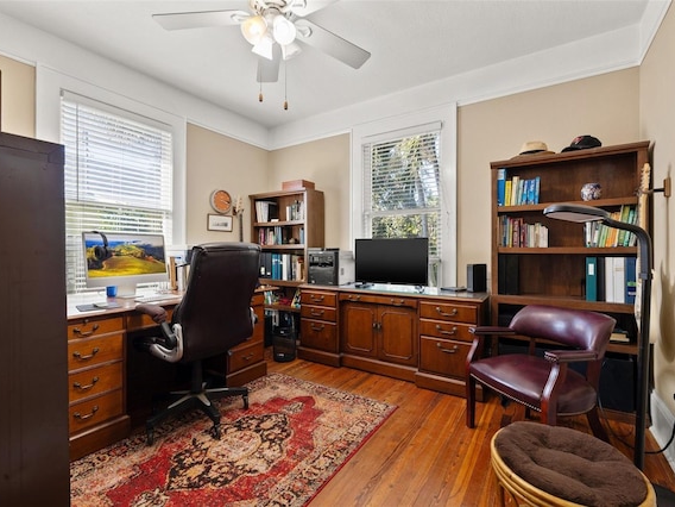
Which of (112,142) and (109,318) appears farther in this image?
(112,142)

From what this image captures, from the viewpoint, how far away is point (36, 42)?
99.4 inches

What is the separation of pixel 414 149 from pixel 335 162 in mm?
972

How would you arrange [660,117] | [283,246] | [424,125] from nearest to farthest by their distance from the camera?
1. [660,117]
2. [424,125]
3. [283,246]

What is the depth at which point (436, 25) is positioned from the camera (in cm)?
245

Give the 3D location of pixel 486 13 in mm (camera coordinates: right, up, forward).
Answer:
(1041, 1669, 2322)

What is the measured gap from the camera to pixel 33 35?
2.51 m

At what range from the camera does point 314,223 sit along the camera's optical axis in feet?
12.9

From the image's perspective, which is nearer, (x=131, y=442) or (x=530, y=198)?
(x=131, y=442)

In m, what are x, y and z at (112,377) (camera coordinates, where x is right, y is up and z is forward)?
(-1.36, -0.75, 2.05)

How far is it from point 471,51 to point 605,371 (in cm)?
265

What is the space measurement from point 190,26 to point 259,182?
2498 millimetres

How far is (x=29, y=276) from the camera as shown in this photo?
34.4 inches

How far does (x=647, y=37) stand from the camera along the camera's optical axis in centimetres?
226

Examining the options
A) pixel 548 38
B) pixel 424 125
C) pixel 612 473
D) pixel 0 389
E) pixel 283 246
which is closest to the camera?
pixel 0 389

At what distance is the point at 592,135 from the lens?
8.77ft

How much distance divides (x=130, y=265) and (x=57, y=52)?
174 cm

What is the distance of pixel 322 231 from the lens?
4070 millimetres

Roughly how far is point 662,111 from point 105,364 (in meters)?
3.67

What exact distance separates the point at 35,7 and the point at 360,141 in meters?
2.77

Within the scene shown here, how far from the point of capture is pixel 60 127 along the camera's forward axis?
266cm

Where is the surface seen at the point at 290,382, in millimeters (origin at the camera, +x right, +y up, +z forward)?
(-402, -1110, 2903)

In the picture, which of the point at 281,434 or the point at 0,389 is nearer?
the point at 0,389
